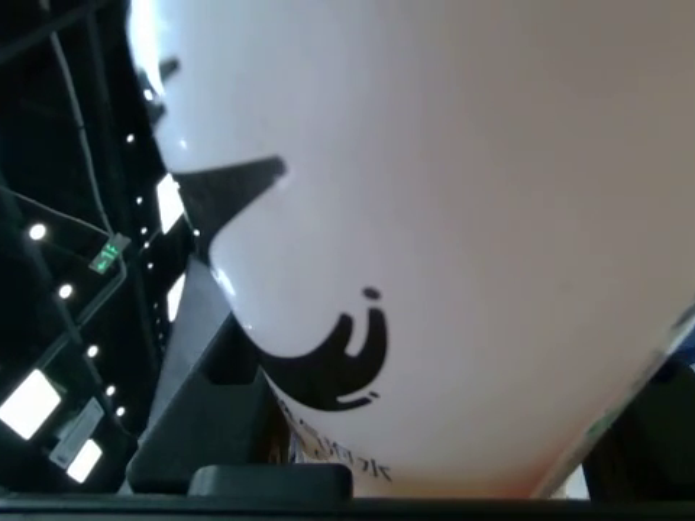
Question: What depth does the camera see the spot at (201,416) at?
Answer: 3 inches

Question: What depth does the camera see the spot at (639,478) at?
Answer: 3 inches

Question: What depth does the camera see the spot at (201,445) at?
Answer: 3 inches

Question: What depth does the camera see the spot at (349,434) at?
Answer: 3 inches

